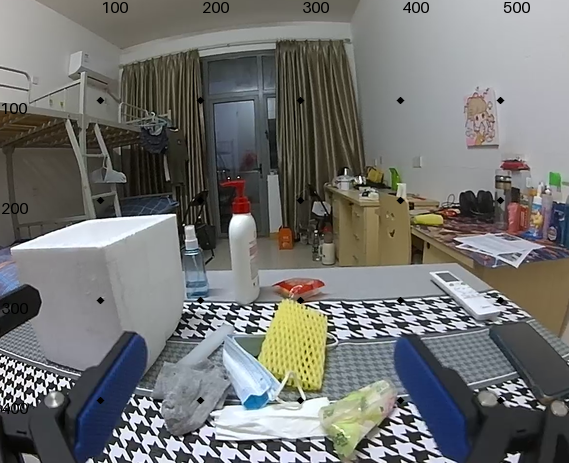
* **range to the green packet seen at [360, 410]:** 0.2 metres
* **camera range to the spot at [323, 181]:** 4.0 metres
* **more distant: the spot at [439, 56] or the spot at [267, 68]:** The spot at [267, 68]
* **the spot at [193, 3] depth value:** 2.8 metres
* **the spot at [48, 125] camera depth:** 1.6 metres
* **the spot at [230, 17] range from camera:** 3.3 metres
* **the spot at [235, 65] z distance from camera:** 3.8 metres
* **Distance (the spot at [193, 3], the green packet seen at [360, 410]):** 4.2 metres
